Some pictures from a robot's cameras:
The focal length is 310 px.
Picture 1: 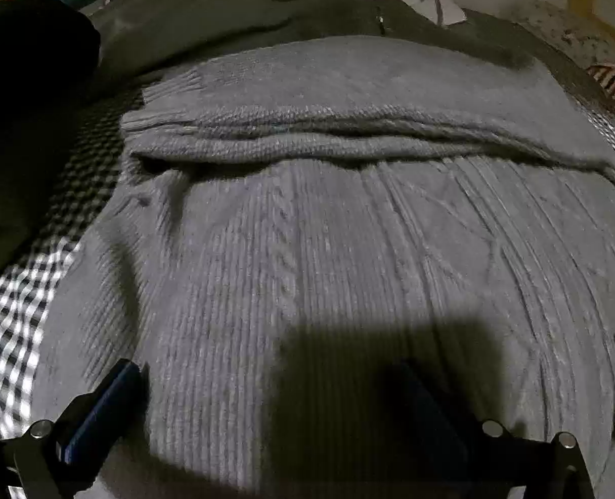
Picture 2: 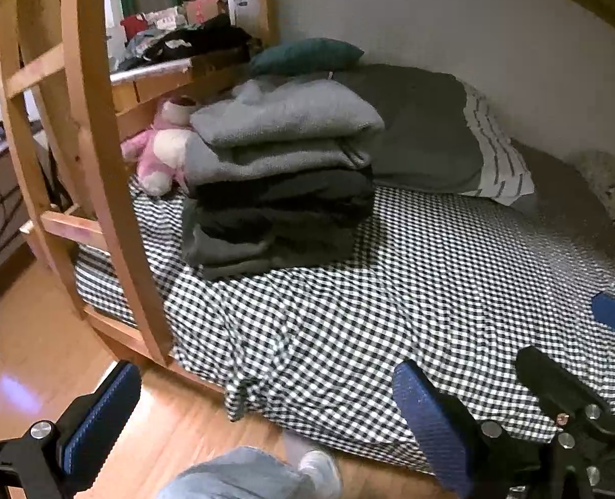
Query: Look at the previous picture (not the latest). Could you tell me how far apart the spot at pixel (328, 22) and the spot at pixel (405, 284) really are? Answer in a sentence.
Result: It comes to 0.389 meters.
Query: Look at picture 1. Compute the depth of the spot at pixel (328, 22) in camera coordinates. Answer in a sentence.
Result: It's roughly 0.340 meters from the lens.
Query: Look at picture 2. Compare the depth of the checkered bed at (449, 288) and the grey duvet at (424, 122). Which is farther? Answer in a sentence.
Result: The grey duvet is deeper.
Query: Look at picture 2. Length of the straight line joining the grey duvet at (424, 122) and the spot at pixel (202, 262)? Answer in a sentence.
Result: That's roughly 0.746 meters.
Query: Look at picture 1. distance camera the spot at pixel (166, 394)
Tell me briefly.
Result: Roughly 0.089 meters from the viewpoint.
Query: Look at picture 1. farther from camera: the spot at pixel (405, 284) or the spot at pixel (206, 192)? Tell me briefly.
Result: Looks like the spot at pixel (206, 192).
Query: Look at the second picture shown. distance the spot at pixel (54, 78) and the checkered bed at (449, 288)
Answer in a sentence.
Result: I'd say 0.809 meters.
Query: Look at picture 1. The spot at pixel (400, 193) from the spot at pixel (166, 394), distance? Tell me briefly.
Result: ~0.141 meters
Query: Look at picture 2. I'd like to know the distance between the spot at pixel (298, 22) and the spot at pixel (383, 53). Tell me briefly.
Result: Looks like 0.406 meters.
